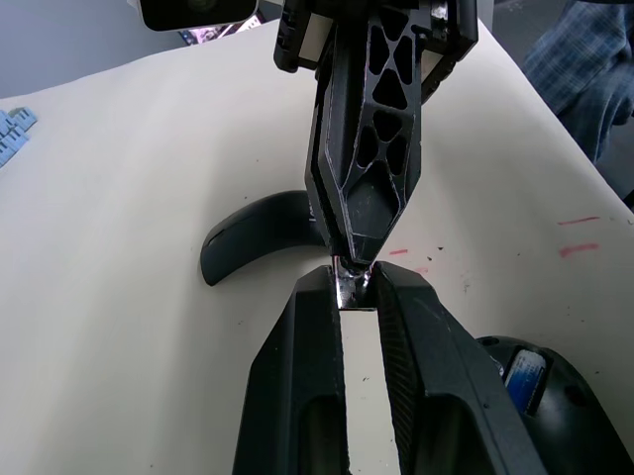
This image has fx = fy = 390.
hey which is further back, the receiver near [353, 290] or the surface at [474, 376]
the receiver near [353, 290]
distance from the glossy black mouse cover near [256, 235] to the receiver near [353, 290]? In inches, please.
6.4 inches
The glossy black mouse cover near [256, 235] is how far from the camera? In inches, please.
9.9 inches
Estimate depth: the surface at [289, 246]. In inches, please.
10.0 inches
Depth reading at the surface at [527, 367]? In inches, please.
6.5 inches
How far does the surface at [504, 174] lie from the point of view of this shot? In inches, please.
10.7 inches
